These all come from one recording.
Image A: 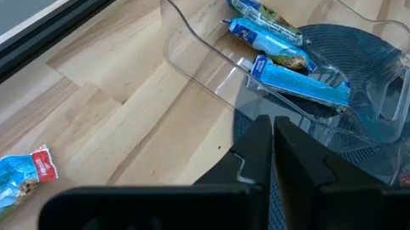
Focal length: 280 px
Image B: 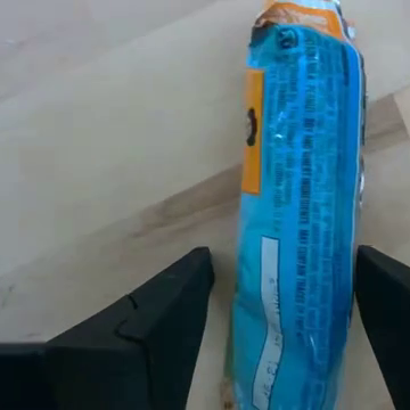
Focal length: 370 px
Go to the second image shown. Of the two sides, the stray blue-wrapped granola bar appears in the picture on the right.
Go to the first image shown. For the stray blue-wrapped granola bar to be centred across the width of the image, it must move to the right.
